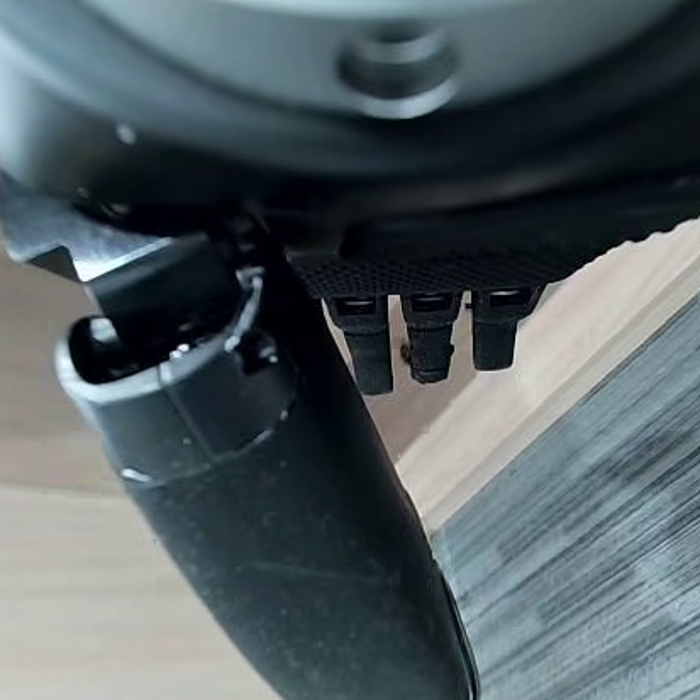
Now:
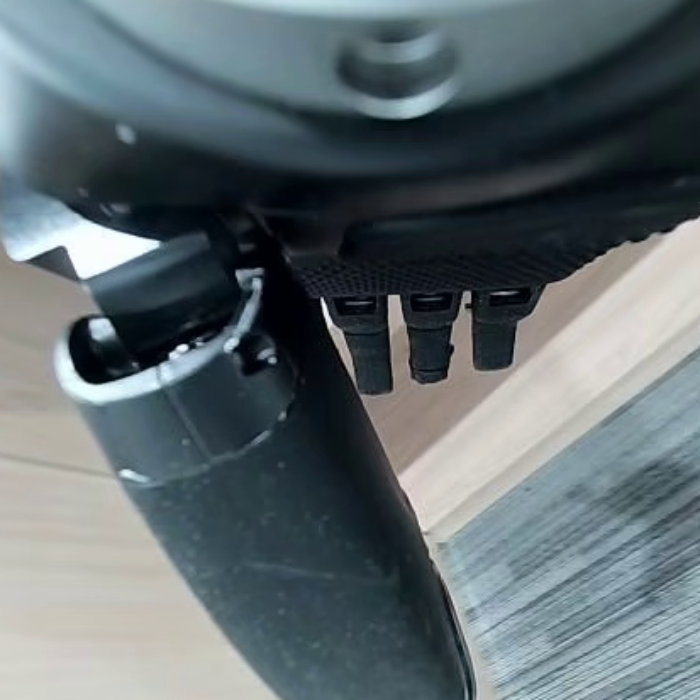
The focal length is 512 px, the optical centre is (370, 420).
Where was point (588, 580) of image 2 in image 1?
[573, 557]
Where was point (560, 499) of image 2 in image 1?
[543, 480]
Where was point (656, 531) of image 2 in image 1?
[634, 504]
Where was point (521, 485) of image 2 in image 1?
[505, 469]
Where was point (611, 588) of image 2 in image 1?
[594, 563]
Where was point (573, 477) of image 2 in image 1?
[555, 457]
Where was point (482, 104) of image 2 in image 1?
on the gripper
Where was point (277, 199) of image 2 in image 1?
on the gripper
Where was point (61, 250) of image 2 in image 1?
on the gripper
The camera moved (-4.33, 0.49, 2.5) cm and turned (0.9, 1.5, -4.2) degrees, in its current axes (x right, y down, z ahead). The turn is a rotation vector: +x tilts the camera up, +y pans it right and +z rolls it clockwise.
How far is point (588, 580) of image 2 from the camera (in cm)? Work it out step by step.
Same point in image 1: (573, 557)
Lens distortion: small
Without the rotation = (573, 557) rotated by (-0.9, -1.5, 4.2) degrees = (548, 578)
Shift in x = 548 − 588 = -40 px
Pixels from centre = 548 − 370 = 178 px
Depth = (focal length × move right − pixels from centre × move ahead) / shift = (512 × (-4.33) − 178 × 2.5) / (-40) = (-2216.96 − 445) / (-40) = -2661.96 / (-40) = 66.5 cm
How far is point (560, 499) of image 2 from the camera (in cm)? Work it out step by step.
Same point in image 1: (543, 480)
Lens distortion: small
Without the rotation = (543, 480) rotated by (-0.9, -1.5, 4.2) degrees = (523, 500)
Shift in x = 523 − 560 = -37 px
Pixels from centre = 523 − 370 = 153 px
Depth = (focal length × move right − pixels from centre × move ahead) / shift = (512 × (-4.33) − 153 × 2.5) / (-37) = (-2216.96 − 382.5) / (-37) = -2599.46 / (-37) = 70.3 cm
